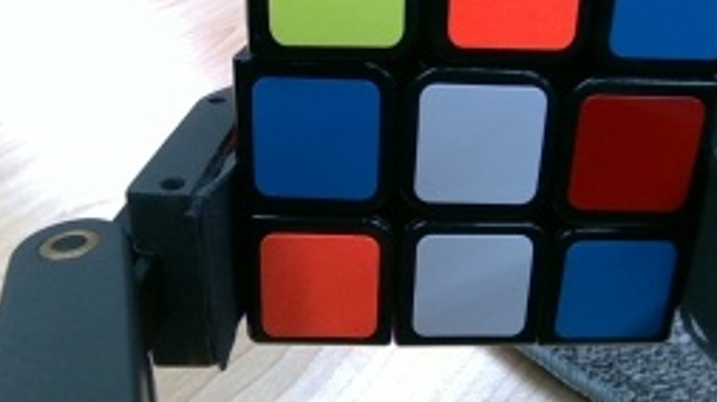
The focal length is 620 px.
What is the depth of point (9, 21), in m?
0.351
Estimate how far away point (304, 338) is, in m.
0.089
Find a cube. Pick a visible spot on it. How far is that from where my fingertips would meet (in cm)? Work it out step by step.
Where the fingertips would meet: at (439, 127), depth ≈ 11.2 cm
Cube: at (480, 128), depth ≈ 8.0 cm
Ahead = object depth - fingertip depth = 8.0 - 11.2 = -3.2 cm
Right of the fingertips ≈ 0.3 cm
Down from the fingertips ≈ 0.0 cm
Straight-line distance = sqrt(ahead^2 + right^2 + down^2) = sqrt((-3.2)^2 + 0.3^2 + 0.0^2) = 3.2 cm
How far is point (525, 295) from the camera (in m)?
0.087
